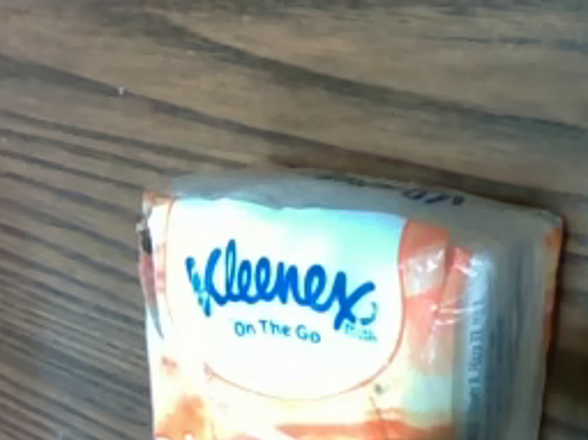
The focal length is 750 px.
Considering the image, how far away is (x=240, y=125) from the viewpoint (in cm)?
12.8

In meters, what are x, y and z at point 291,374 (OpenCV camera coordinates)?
(0.000, 0.019, 0.096)

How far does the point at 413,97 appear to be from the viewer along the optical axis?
106mm

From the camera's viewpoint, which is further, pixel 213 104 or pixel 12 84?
pixel 12 84

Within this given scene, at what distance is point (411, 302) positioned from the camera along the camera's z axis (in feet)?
0.278

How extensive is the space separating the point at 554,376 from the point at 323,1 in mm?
64

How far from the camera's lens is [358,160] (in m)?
0.114

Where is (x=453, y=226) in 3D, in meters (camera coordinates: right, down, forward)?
(0.018, 0.001, 0.085)

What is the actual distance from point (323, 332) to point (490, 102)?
38 mm

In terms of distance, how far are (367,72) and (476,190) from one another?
0.94 inches

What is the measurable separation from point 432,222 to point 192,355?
0.127 ft

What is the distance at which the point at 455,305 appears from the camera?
83mm

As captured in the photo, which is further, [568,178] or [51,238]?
[51,238]

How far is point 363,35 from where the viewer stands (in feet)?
0.359

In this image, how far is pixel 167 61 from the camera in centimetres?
13.6

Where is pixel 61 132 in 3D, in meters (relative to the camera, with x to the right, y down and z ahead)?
(-0.043, -0.017, 0.158)

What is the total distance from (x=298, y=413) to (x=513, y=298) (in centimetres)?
3.1

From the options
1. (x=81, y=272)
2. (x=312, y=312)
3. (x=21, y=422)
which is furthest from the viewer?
(x=21, y=422)

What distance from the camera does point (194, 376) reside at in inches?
4.16

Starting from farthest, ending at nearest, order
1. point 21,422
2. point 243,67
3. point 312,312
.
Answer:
point 21,422
point 243,67
point 312,312

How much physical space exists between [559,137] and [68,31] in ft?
0.318

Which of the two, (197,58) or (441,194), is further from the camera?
(197,58)

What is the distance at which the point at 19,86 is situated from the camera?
0.163 meters
